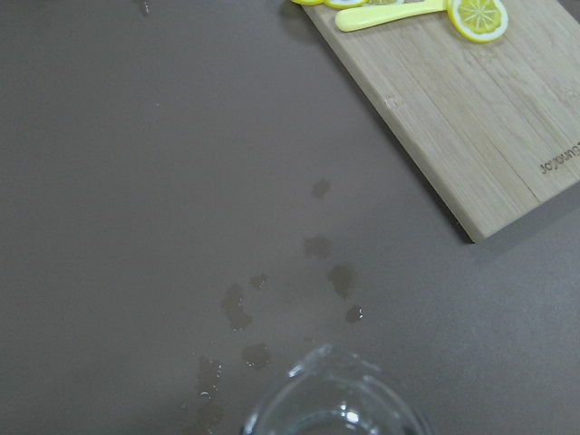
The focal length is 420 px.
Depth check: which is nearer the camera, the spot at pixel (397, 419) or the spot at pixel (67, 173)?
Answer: The spot at pixel (397, 419).
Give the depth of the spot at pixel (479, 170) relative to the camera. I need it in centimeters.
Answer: 36.2 centimetres.
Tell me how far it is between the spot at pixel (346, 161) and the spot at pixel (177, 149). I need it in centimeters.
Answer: 15.1 centimetres.
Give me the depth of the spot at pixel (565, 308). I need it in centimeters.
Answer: 34.3 centimetres.
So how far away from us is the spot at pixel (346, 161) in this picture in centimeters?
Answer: 37.6 centimetres.
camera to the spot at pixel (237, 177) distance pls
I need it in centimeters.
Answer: 36.4 centimetres.
